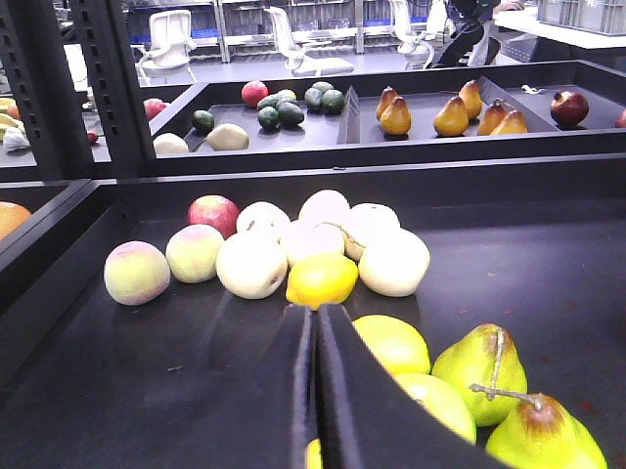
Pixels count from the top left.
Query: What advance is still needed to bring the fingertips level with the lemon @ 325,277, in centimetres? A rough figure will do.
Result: 38 centimetres.
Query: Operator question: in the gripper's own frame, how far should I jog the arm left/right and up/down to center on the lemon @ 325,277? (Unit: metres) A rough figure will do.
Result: Right: 0.02 metres and down: 0.19 metres.
